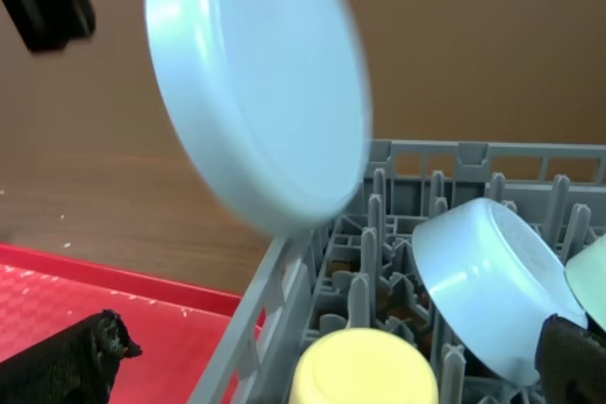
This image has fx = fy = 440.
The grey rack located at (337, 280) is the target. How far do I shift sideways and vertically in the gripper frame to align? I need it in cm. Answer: Right by 0.6 cm; down by 16.5 cm.
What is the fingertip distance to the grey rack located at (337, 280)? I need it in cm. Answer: 28.4 cm.
